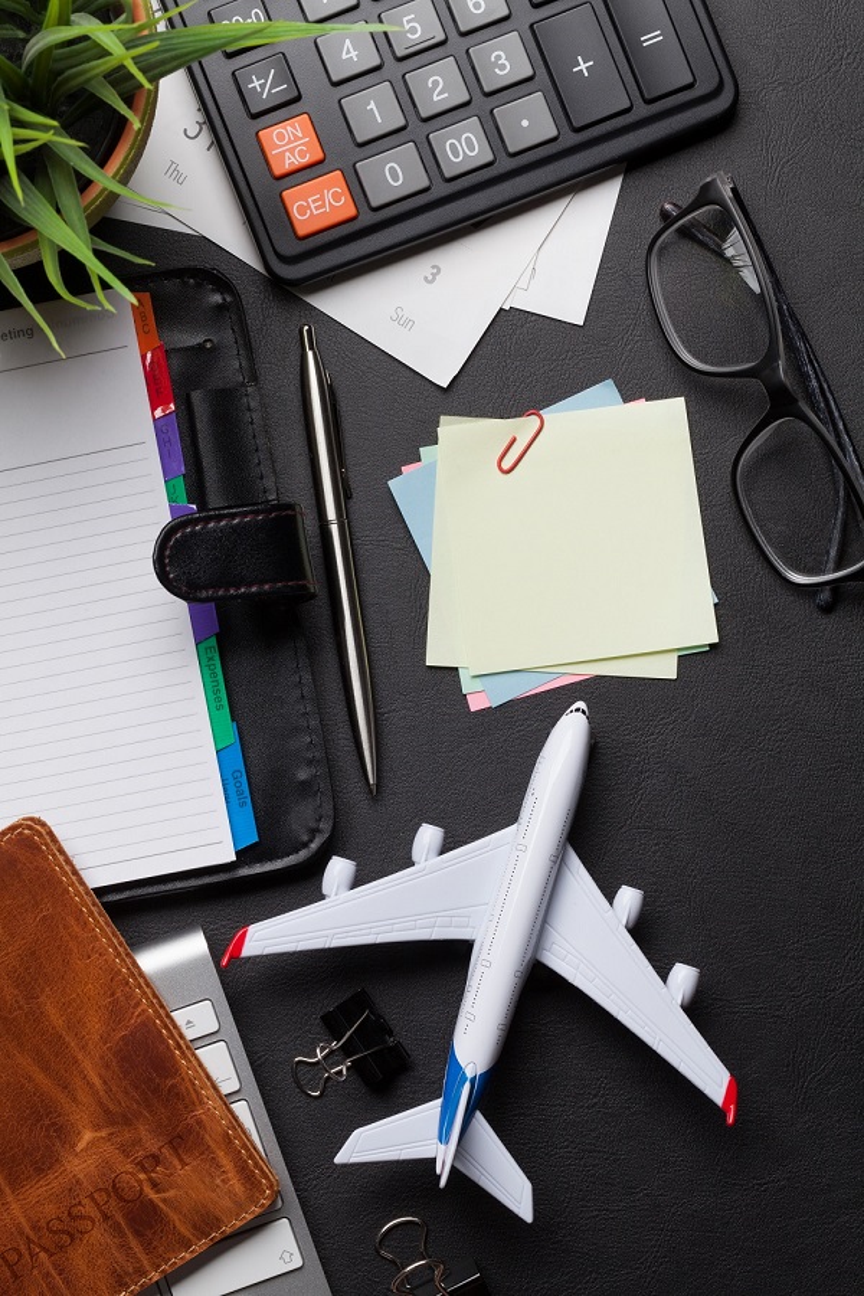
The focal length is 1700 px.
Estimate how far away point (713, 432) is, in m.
0.51
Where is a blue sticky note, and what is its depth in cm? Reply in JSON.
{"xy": [422, 523], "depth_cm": 50.5}
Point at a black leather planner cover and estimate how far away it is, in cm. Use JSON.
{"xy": [242, 624], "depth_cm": 49.8}
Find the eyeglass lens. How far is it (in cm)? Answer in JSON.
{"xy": [712, 291], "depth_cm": 50.9}
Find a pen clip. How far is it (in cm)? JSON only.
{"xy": [337, 437], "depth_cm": 50.2}
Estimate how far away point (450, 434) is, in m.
0.51
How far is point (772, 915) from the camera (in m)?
0.50
